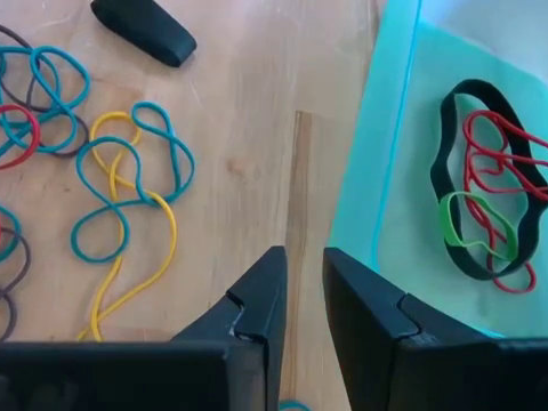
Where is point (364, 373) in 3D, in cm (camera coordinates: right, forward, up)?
(1.8, 7.5, -3.4)

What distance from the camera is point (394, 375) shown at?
2.46 inches

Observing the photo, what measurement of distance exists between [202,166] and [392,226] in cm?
11.6

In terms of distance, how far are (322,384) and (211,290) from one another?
0.070 meters

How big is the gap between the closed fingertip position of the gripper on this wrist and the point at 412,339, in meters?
0.051

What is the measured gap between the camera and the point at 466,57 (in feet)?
0.953

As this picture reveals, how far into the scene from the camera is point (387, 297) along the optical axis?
0.243 feet

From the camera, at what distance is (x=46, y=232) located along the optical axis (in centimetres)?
16.8

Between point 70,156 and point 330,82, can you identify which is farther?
point 330,82

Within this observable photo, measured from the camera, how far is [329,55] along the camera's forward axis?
25.0 cm

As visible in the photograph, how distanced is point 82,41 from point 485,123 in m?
0.271

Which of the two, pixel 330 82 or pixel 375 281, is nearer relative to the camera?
pixel 375 281

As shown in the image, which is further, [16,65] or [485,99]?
[485,99]

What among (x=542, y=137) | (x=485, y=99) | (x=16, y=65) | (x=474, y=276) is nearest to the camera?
(x=16, y=65)

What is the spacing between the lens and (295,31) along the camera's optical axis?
24.9 cm

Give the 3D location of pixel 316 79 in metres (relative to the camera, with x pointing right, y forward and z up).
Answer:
(0.028, 0.240, 0.082)

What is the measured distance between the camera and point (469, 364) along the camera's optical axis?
4.3 cm

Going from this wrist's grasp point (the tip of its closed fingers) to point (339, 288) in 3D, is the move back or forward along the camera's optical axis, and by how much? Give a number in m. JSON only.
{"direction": "back", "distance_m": 0.020}

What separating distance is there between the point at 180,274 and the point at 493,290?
0.613 feet

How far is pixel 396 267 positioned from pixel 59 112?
19.6 cm

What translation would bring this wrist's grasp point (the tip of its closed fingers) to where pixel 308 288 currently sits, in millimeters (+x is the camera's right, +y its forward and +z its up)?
(6, 85, -25)

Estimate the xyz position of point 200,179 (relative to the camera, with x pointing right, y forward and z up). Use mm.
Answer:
(-39, 196, 14)

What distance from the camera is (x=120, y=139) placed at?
0.607 ft

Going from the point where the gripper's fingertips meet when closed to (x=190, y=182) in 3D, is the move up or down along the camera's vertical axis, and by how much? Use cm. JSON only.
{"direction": "up", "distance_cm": 3.0}

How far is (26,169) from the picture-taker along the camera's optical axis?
0.570 feet

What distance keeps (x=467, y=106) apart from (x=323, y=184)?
138 mm

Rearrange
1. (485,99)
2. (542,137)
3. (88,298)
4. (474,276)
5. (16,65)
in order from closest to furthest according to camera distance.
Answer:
(88,298), (16,65), (474,276), (485,99), (542,137)
